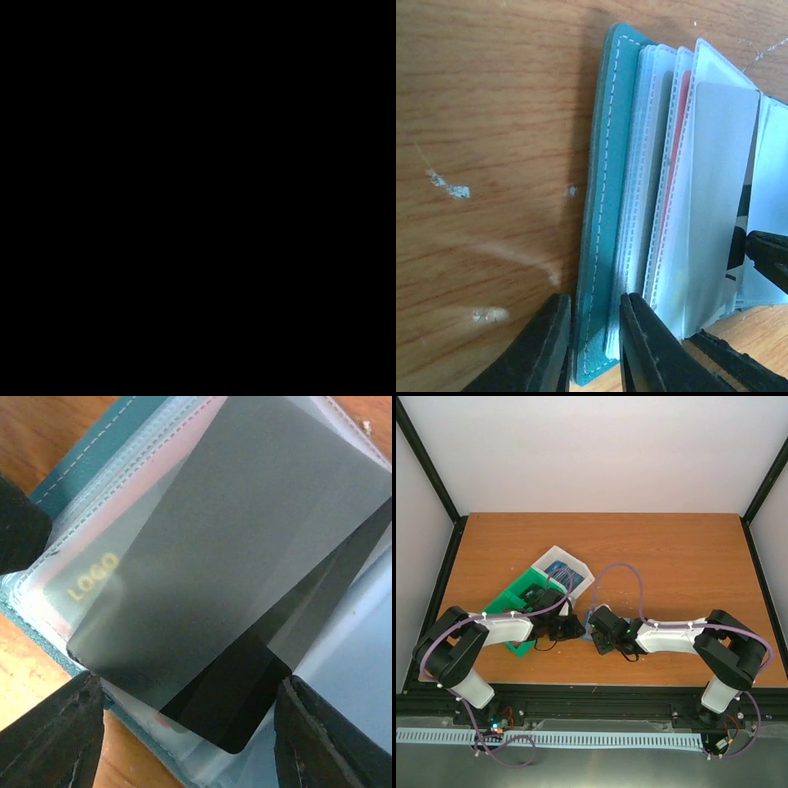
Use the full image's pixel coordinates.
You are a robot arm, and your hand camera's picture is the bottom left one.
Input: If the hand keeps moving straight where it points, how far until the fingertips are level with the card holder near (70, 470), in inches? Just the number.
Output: 1.2
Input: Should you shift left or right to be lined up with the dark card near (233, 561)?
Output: right
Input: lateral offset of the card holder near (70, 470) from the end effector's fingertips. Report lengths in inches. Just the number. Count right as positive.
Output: -1.4
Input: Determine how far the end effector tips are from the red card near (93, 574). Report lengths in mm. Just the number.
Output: 40
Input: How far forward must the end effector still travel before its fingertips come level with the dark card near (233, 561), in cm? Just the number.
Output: 1.2
